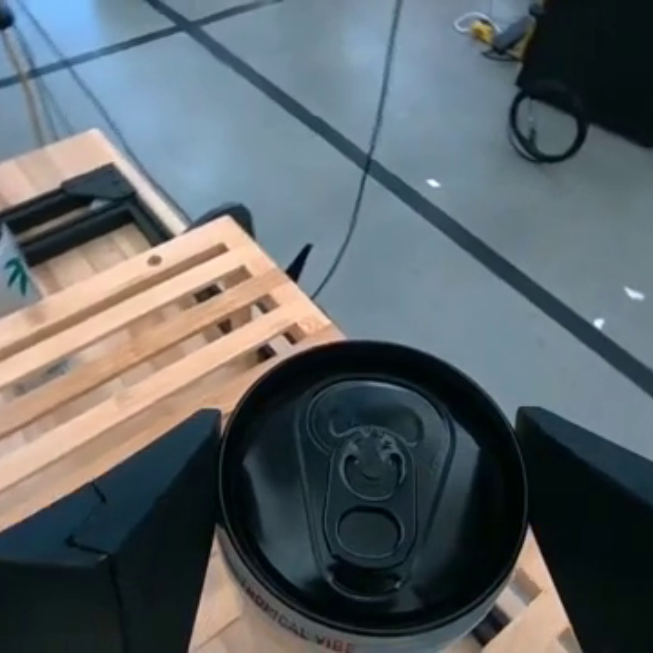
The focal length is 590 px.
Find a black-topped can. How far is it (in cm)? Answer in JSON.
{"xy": [372, 488], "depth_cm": 9.6}
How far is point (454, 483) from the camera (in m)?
0.099
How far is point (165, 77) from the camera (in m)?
2.420
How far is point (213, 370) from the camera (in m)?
0.300
